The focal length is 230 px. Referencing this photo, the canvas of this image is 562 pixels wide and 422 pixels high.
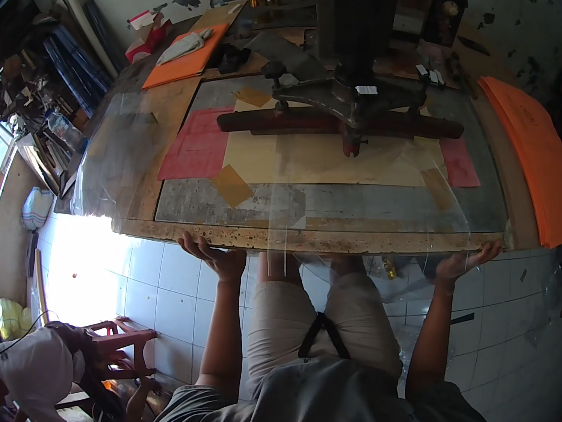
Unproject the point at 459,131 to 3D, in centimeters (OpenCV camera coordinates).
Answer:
(36.0, -16.1, 34.6)

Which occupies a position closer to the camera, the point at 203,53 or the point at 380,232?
the point at 380,232

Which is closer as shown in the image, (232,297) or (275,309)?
(232,297)

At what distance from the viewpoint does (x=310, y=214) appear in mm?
382

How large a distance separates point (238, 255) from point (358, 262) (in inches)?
17.51

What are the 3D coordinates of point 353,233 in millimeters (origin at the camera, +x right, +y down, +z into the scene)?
(119, 38, 366)

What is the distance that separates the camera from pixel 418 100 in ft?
0.989

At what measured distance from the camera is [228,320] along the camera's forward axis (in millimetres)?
458

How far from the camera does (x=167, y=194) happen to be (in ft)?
1.421

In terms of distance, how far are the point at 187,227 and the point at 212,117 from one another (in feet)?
0.854

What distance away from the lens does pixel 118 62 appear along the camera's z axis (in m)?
1.330

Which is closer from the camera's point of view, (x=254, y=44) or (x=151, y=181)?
(x=254, y=44)

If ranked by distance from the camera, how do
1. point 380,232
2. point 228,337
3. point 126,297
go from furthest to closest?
point 126,297 → point 228,337 → point 380,232

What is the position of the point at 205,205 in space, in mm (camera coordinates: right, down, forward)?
(-139, -9, 412)

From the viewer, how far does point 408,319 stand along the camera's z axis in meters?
1.031

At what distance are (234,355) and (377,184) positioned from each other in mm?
457

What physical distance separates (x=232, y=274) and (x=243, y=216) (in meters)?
0.155

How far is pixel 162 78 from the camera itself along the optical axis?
1.873 ft

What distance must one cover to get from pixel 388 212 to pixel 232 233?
0.886 feet

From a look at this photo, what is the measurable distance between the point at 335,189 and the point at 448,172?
0.794 feet

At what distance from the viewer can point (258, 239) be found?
1.256 feet

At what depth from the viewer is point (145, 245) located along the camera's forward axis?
1.405 m

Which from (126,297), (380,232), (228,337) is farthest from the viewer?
(126,297)
